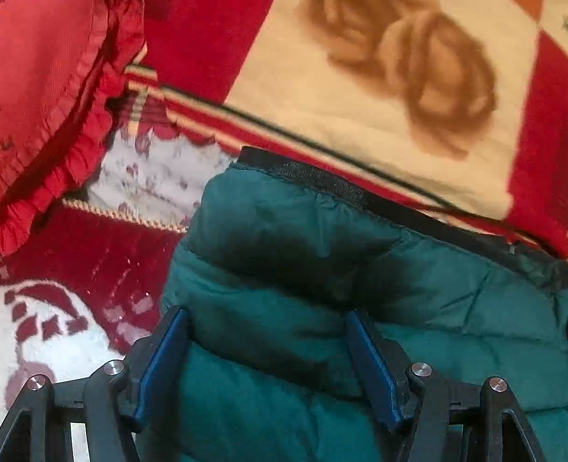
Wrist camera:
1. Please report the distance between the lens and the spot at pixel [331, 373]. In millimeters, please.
around 101 millimeters
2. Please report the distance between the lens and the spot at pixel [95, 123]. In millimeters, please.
around 227 millimeters
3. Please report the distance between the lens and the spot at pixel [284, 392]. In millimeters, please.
around 97 millimeters
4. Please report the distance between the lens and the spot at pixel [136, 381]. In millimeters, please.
around 65 millimeters
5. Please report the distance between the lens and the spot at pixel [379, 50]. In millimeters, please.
around 205 millimeters
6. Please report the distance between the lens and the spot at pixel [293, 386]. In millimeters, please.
around 101 millimeters
